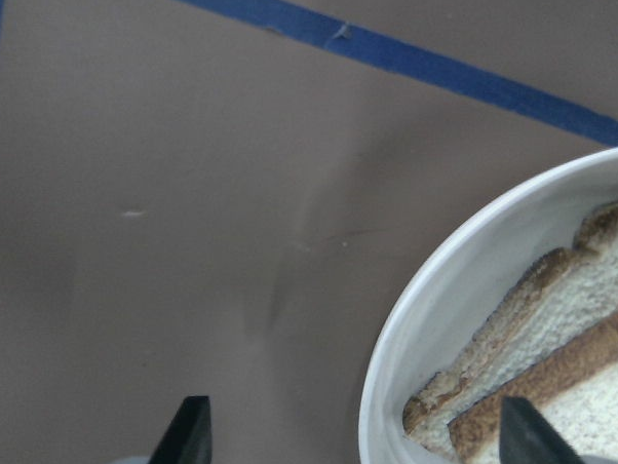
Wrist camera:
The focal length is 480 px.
Q1. The spot at (440, 189) is how far from the camera?
A1. about 0.176 m

Q2. Could you tell me how far apart the spot at (320, 298) and the spot at (304, 48) really are?
A2. about 0.090 m

Q3. What's the camera depth reading for the spot at (497, 463)?
A3. about 0.182 m

Q4. depth of the spot at (35, 379)
A4. about 0.177 m

Q5. Please compute the straight-line distance between the spot at (497, 463) and the spot at (35, 379).
A5. about 0.178 m

Q6. depth from camera for the spot at (320, 298)
A6. about 0.184 m

Q7. Measure how far the spot at (600, 451) and the spot at (440, 189) are from each other.
A7. about 0.120 m

Q8. i need the depth for the spot at (37, 43)
A8. about 0.141 m

